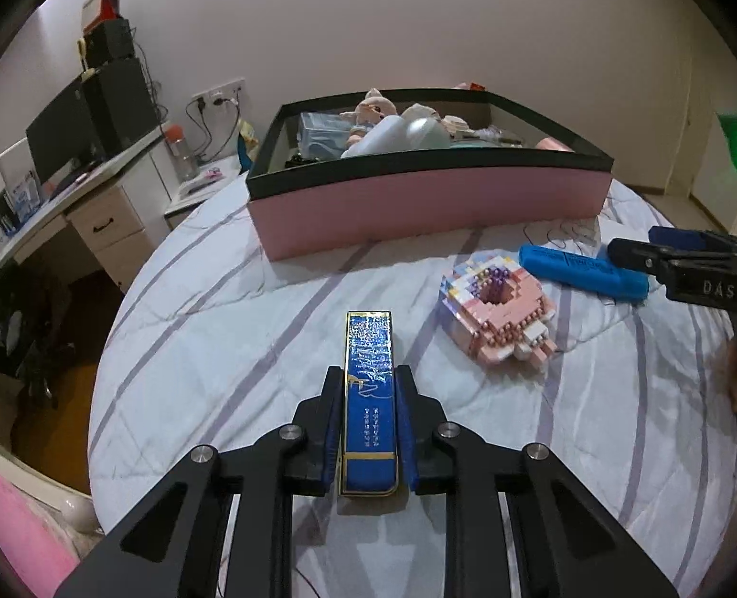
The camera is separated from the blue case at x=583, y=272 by 14 cm.
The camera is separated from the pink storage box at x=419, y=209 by 17 cm.
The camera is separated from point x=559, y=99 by 108 cm.
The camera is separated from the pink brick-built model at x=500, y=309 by 12 cm.
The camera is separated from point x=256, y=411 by 12 cm.
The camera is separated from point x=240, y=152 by 95 cm.
